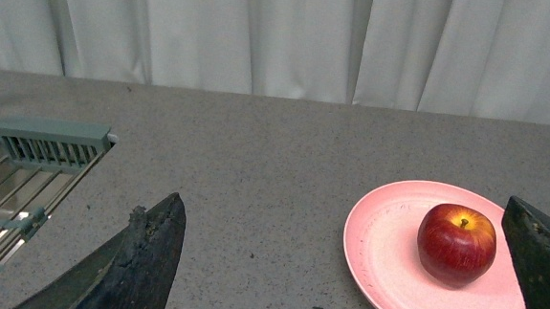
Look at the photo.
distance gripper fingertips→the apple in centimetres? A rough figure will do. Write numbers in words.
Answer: thirty-two centimetres
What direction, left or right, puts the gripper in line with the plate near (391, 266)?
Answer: right
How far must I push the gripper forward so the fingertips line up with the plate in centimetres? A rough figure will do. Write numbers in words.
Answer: twenty-two centimetres
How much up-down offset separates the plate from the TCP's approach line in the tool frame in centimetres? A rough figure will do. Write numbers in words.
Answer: twenty-seven centimetres down
